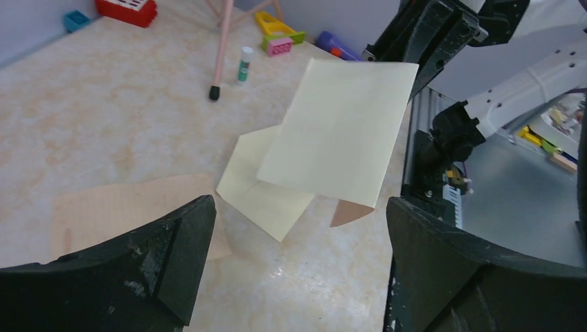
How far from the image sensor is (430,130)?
56.9 cm

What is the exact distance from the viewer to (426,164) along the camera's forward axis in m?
0.62

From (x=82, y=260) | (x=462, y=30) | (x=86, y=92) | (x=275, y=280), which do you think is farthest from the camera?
(x=86, y=92)

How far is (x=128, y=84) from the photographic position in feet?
1.76

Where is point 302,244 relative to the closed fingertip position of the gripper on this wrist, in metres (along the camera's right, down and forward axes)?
(0.006, 0.102, 0.312)

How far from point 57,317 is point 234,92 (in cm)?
58.4

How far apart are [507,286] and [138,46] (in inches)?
27.70

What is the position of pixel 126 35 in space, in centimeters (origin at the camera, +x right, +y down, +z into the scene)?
(-35.2, -26.7, 60.6)

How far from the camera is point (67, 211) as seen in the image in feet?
1.26

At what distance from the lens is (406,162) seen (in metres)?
0.65

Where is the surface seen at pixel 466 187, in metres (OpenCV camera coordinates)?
(0.363, 0.045, 0.644)

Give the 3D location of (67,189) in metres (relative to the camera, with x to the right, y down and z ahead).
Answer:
(-0.313, 0.031, 0.402)

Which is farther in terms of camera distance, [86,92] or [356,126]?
[86,92]

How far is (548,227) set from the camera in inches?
25.98

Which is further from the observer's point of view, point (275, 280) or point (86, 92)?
point (86, 92)

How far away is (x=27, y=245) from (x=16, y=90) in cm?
26.5

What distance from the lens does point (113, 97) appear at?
1.672 ft

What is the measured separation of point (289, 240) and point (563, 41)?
77.5 cm

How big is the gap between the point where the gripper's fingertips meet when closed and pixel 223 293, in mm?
296

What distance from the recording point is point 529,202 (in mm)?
689

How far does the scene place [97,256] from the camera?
0.07 meters

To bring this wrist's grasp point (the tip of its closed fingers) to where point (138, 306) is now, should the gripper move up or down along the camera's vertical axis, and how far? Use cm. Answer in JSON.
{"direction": "down", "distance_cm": 1.9}

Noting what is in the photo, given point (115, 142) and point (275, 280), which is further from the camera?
point (115, 142)

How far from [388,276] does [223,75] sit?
19.55 inches

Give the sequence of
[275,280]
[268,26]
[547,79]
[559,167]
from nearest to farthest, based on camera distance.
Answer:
[275,280] → [547,79] → [268,26] → [559,167]

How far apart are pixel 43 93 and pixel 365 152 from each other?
0.53m

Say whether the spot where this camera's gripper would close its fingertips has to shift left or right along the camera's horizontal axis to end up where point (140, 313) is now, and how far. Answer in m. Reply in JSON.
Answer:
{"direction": "left", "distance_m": 0.044}
